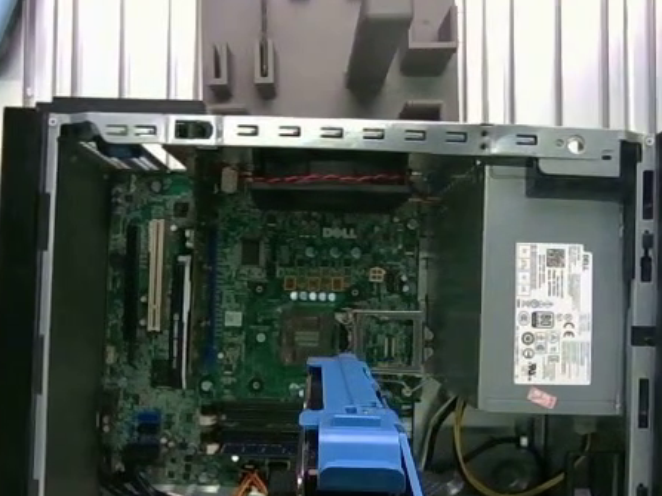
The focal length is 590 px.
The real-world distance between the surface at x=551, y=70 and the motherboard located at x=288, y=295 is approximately 29 centimeters.
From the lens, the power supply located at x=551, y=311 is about 32 centimeters away.
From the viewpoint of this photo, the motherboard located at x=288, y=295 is 46 centimeters away.
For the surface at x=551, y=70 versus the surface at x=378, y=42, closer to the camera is the surface at x=378, y=42.
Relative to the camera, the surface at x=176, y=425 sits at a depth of 45 centimeters.
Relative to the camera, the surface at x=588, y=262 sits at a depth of 33 centimeters.
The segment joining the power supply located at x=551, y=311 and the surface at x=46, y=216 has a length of 28 centimeters.
